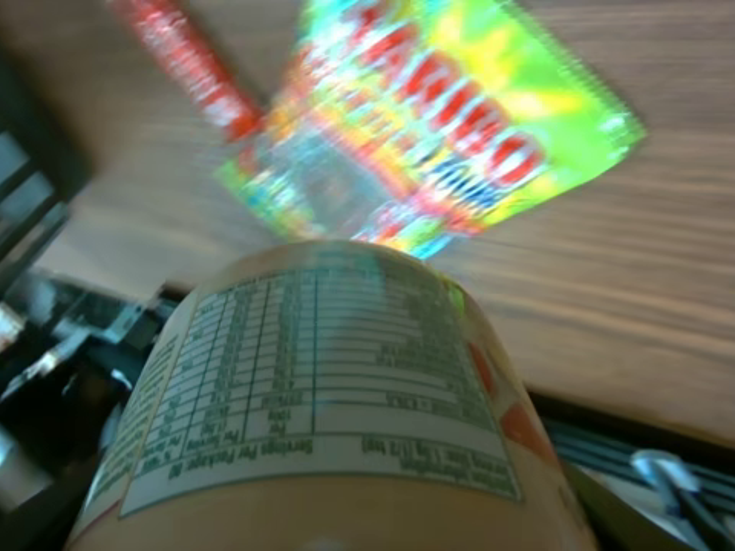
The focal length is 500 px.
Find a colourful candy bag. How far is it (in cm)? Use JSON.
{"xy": [444, 121], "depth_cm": 20.9}
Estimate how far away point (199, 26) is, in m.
0.26
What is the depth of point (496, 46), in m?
0.19
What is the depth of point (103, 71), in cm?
33.0
